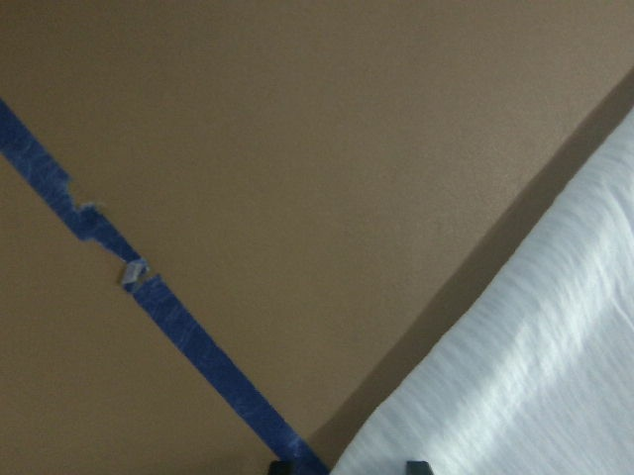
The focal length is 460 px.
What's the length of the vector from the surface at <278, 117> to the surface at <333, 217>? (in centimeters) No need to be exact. I get 4 cm.
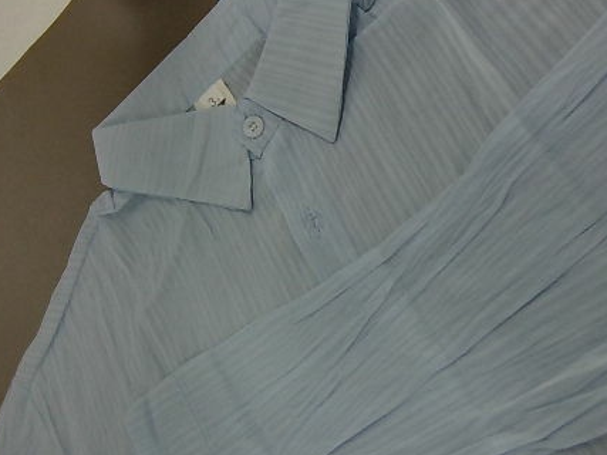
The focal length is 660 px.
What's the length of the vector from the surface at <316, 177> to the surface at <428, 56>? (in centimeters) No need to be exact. I get 9 cm.
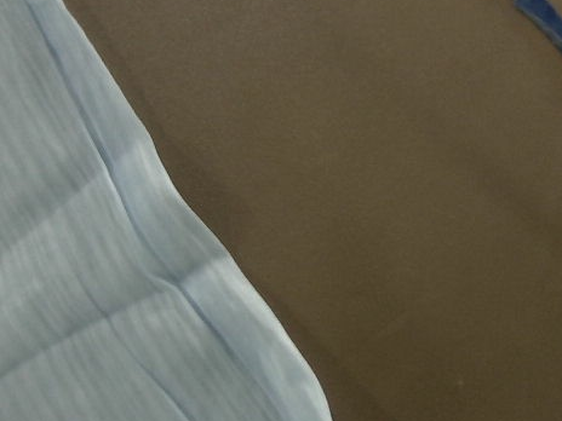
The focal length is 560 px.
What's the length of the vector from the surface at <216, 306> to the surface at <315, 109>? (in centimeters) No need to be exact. I get 7 cm.
